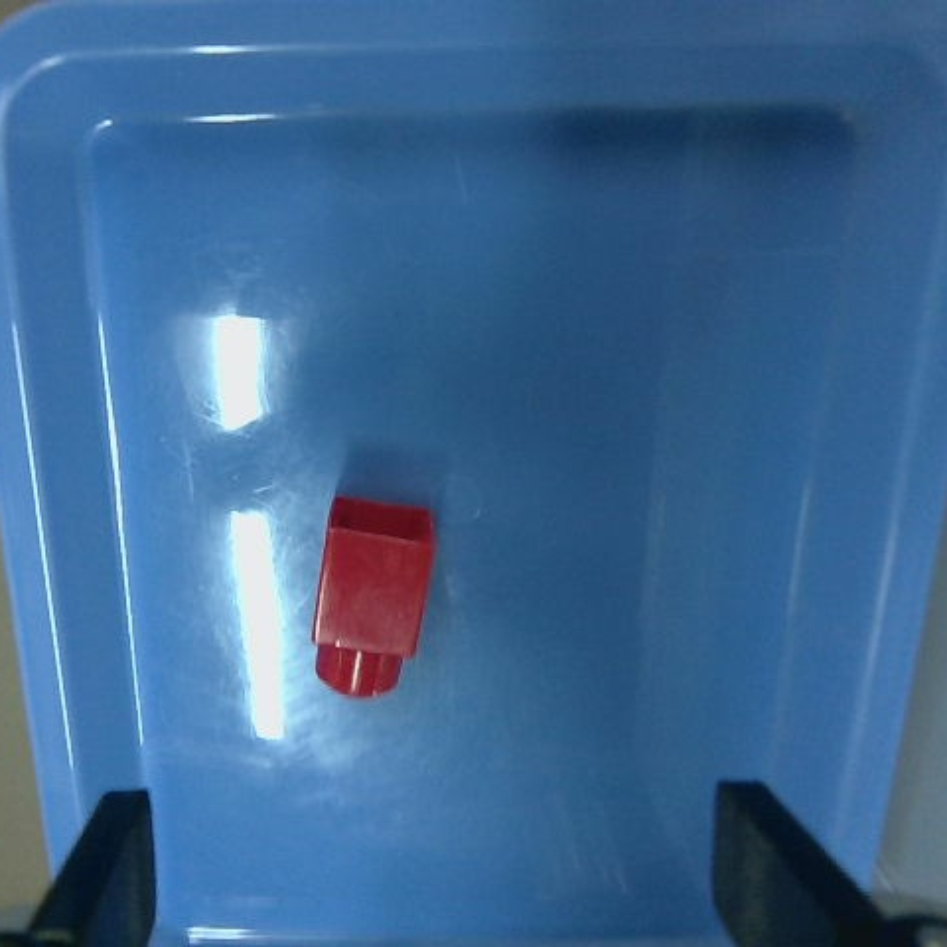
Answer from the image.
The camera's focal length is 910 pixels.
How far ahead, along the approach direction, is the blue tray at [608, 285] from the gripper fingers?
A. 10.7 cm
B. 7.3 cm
A
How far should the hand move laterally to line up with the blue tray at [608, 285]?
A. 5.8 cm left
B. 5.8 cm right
B
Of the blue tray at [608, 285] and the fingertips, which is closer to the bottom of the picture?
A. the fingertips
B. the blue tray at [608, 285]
A
